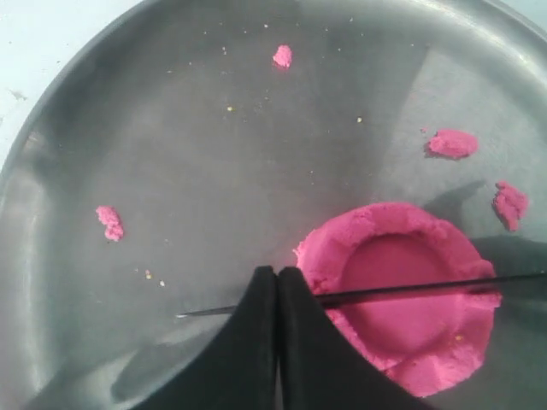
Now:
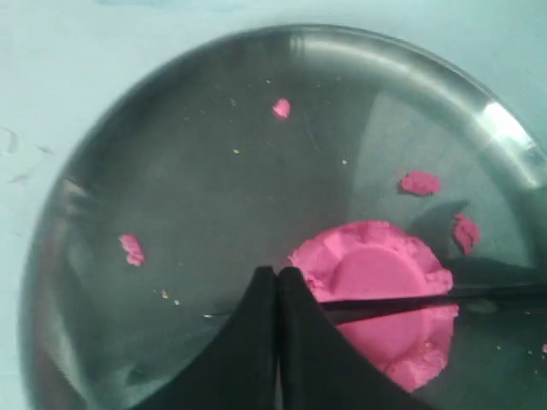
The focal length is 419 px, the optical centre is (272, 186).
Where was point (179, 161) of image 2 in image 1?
[162, 121]
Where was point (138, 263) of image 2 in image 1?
[116, 238]
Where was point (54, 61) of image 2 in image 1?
[26, 14]
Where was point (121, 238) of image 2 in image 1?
[97, 209]
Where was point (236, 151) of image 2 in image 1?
[230, 109]
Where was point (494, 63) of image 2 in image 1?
[544, 1]
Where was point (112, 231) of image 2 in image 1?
[86, 200]
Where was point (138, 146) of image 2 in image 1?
[115, 104]
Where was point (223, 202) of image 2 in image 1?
[214, 167]
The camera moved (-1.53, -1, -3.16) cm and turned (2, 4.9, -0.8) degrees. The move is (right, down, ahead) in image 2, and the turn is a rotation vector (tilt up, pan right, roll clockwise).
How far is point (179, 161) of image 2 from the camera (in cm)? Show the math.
Match in image 1: (162, 121)
Lens distortion: small
Without the rotation = (162, 121) rotated by (-2, -4.9, 0.8) degrees = (124, 133)
Parallax in x = 124 − 179 = -55 px
Pixels from centre = 124 − 272 = -148 px
Depth = (focal length × move right − pixels from centre × move ahead) ÷ parallax = (419 × (-1.53) − (-148) × (-3.16)) ÷ (-55) = (-641.07 − 467.68) ÷ (-55) = -1108.75 ÷ (-55) = 20.2 cm
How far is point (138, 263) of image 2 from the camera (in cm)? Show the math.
Match in image 1: (116, 238)
Lens distortion: small
Without the rotation = (116, 238) rotated by (-2, -4.9, 0.8) degrees = (72, 253)
Parallax in x = 72 − 138 = -66 px
Pixels from centre = 72 − 272 = -200 px
Depth = (focal length × move right − pixels from centre × move ahead) ÷ parallax = (419 × (-1.53) − (-200) × (-3.16)) ÷ (-66) = (-641.07 − 632) ÷ (-66) = -1273.07 ÷ (-66) = 19.3 cm
